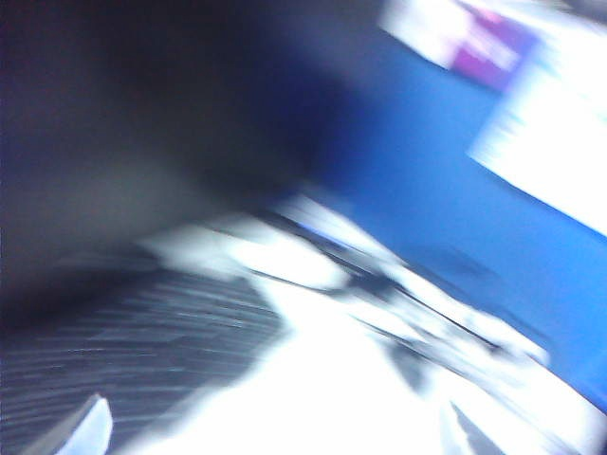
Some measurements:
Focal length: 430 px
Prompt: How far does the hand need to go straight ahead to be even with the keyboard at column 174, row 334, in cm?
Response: 30.1 cm

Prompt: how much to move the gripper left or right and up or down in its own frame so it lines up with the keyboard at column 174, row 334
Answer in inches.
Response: left 5.8 in / down 10.2 in

